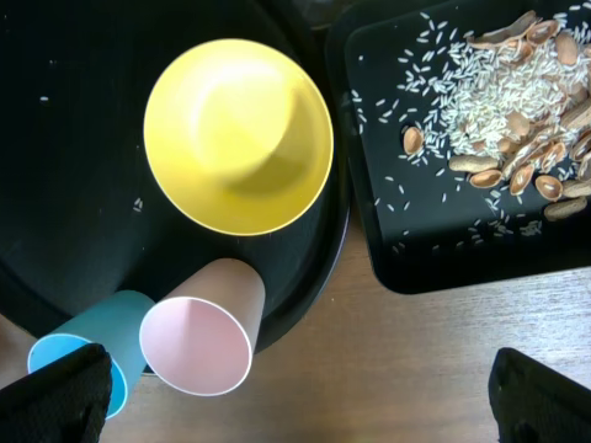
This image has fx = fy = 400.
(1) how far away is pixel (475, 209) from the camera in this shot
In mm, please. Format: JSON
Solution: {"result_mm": 287}
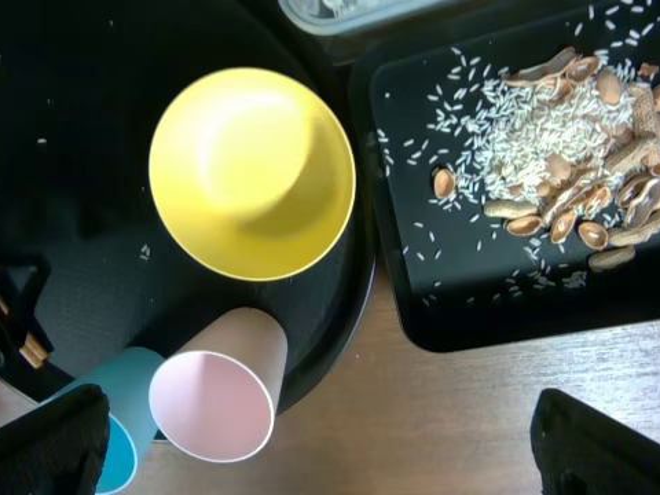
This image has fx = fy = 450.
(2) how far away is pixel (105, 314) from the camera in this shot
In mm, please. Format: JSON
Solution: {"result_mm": 347}
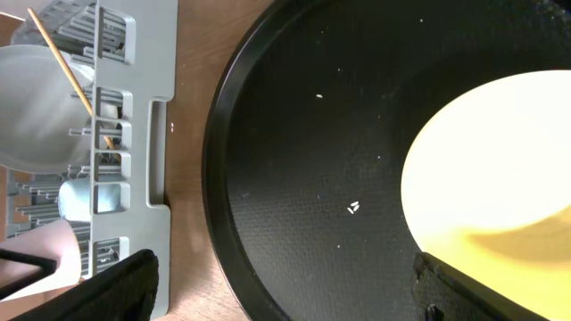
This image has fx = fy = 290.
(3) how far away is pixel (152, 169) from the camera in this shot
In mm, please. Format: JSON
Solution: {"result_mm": 407}
